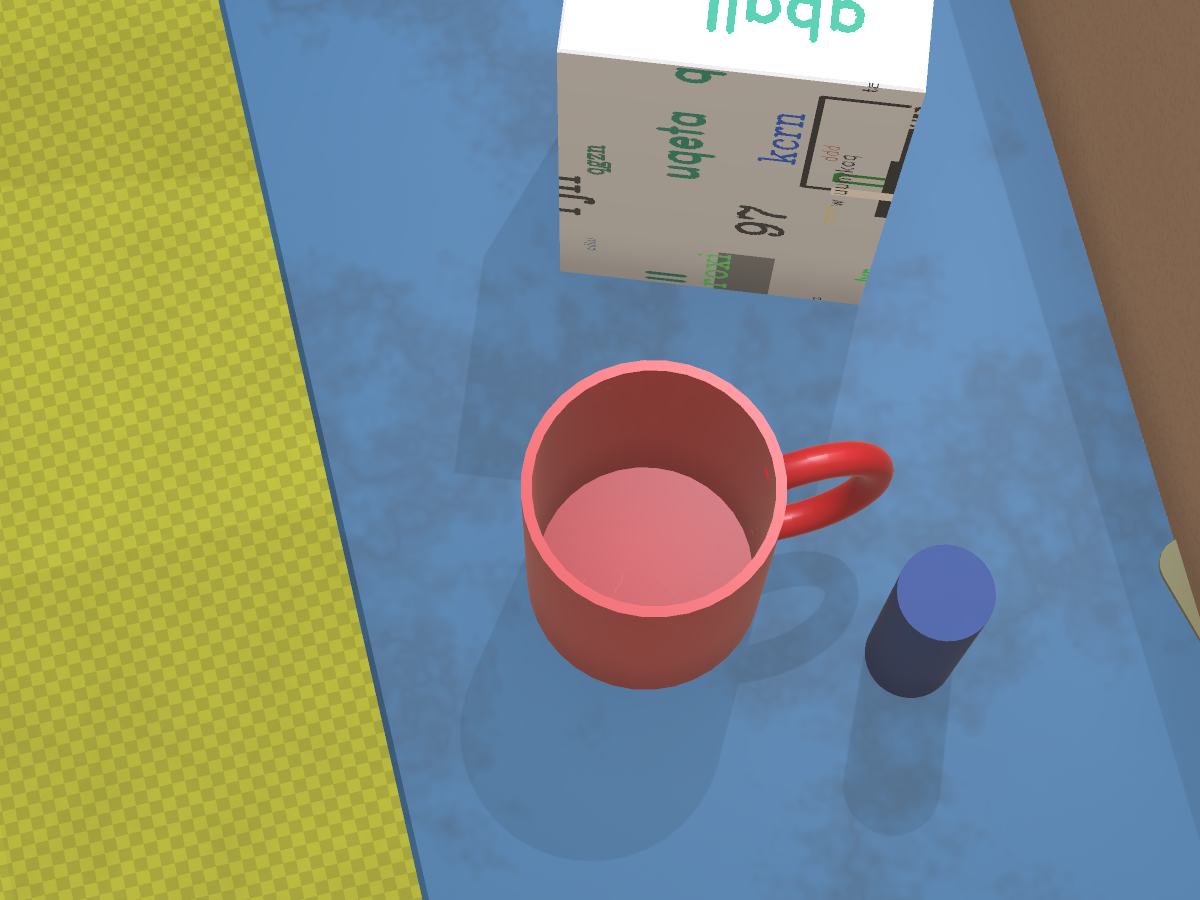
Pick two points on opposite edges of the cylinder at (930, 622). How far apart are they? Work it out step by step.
Real size: about 2.6 cm
Endpoints: (887, 600), (971, 643)
Size in the image = sqrt((971 - 887)^2 + (643 - 600)^2) = 94 px
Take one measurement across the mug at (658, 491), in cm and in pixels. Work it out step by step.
Real size: about 7.8 cm
Endpoints: (559, 397), (761, 589)
Size in the image = sqrt((761 - 559)^2 + (589 - 397)^2) = 279 px
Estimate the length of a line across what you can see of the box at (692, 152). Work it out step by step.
Real size: about 9.9 cm
Endpoints: (558, 152), (906, 152)
Size in the image = 906 - 558 = 348 px
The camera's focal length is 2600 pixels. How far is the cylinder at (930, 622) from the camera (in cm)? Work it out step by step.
Depth = focal length * real size / size in the image = 2600 * 2.6 / 94 = 71.9 cm
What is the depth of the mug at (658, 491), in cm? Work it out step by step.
Depth = focal length * real size / size in the image = 2600 * 7.8 / 279 = 72.7 cm
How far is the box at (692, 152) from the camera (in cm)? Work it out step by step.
Depth = focal length * real size / size in the image = 2600 * 9.9 / 348 = 74.0 cm
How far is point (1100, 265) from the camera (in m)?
0.822
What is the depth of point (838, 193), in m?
0.742
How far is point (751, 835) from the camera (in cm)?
78.2
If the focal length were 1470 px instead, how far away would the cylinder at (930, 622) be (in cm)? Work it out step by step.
Depth = focal length * real size / size in the image = 1470 * 2.6 / 94 = 40.7 cm
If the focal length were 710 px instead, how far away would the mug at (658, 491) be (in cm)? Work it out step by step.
Depth = focal length * real size / size in the image = 710 * 7.8 / 279 = 19.8 cm
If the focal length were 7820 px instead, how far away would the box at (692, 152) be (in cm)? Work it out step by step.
Depth = focal length * real size / size in the image = 7820 * 9.9 / 348 = 222.5 cm
